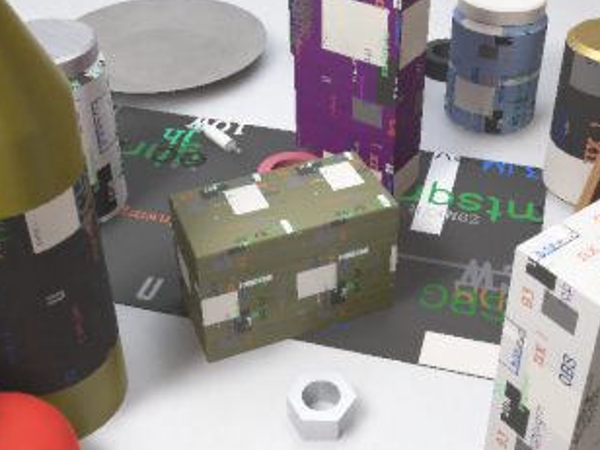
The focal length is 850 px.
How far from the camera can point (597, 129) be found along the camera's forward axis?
0.558 metres

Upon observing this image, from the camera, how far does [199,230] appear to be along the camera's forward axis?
46.6cm

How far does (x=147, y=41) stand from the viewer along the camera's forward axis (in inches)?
32.03

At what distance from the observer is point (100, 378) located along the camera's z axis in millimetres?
452

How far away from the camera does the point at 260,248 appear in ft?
1.512

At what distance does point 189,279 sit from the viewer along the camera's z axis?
0.488 metres

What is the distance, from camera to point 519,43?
0.626 m
